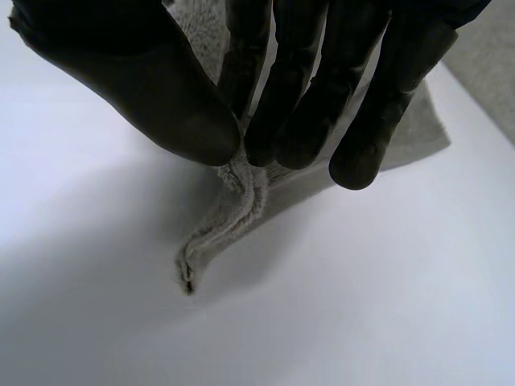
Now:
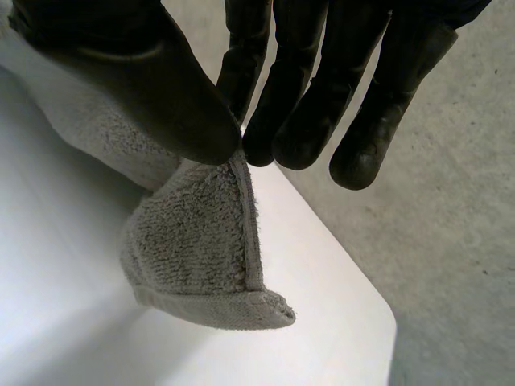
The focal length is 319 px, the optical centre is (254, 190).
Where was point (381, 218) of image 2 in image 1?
out of view
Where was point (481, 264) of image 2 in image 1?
out of view
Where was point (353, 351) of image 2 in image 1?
out of view
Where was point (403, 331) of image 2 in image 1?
out of view
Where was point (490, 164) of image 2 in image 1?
out of view
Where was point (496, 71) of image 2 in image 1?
out of view
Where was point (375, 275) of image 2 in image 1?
out of view
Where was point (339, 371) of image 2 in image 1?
out of view
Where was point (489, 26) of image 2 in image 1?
out of view
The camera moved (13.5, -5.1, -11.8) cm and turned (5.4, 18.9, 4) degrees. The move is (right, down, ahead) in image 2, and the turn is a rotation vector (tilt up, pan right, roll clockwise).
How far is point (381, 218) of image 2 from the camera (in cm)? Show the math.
Match in image 1: out of view, so can't triangulate
Depth by eye: about 70.8 cm
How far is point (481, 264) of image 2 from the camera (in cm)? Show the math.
Match in image 1: out of view, so can't triangulate
Depth by eye: about 63.1 cm
